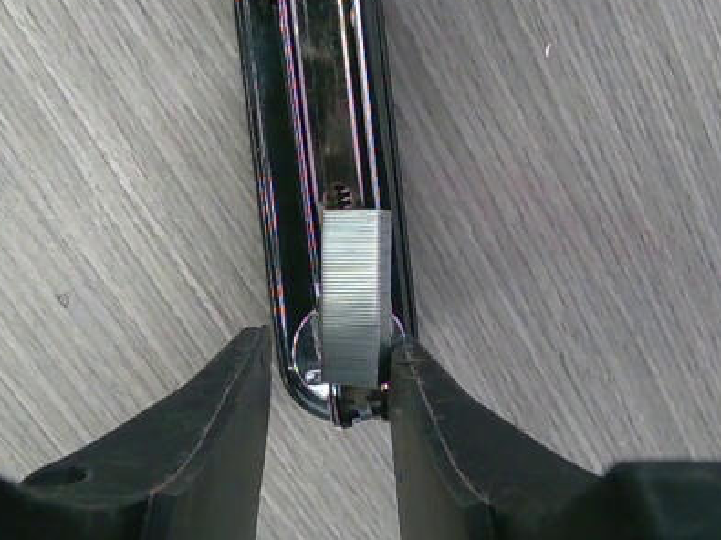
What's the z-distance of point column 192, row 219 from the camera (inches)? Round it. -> Depth: 7 in.
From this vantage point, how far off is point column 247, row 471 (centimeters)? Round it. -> Roughly 11 cm from the viewpoint.
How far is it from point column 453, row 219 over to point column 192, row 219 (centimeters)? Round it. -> Roughly 7 cm in a straight line.
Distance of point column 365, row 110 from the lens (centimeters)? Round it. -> That's 14 cm.
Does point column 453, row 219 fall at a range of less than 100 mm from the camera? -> No
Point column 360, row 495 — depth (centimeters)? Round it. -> 20 cm, roughly.
